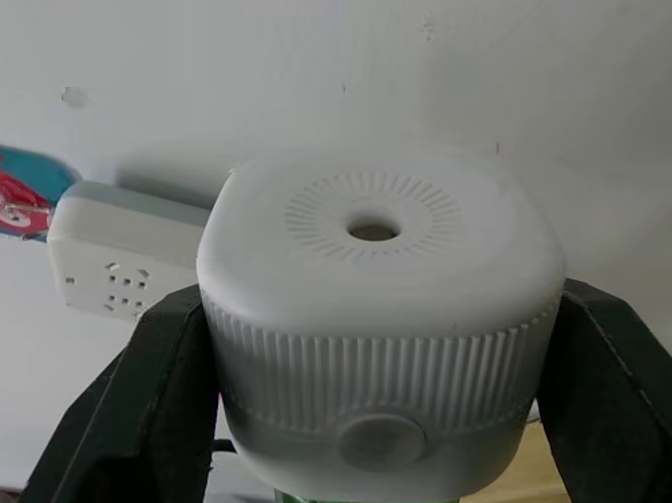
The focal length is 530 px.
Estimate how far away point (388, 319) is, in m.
0.07
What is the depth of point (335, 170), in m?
0.10
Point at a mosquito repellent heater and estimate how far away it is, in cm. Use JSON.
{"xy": [379, 319], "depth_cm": 6.8}
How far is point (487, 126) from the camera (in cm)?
19.2
